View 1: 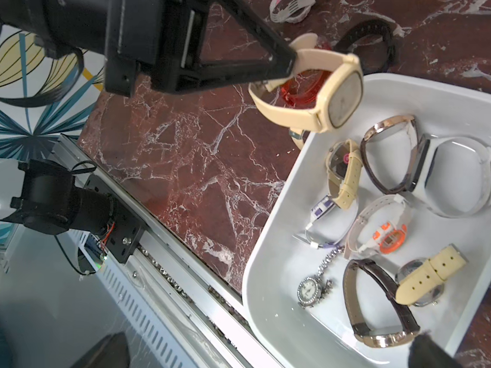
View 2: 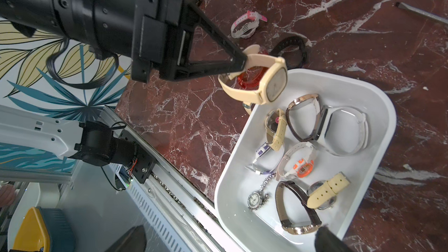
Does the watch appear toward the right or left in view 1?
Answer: Right
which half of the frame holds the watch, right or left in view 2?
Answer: Right
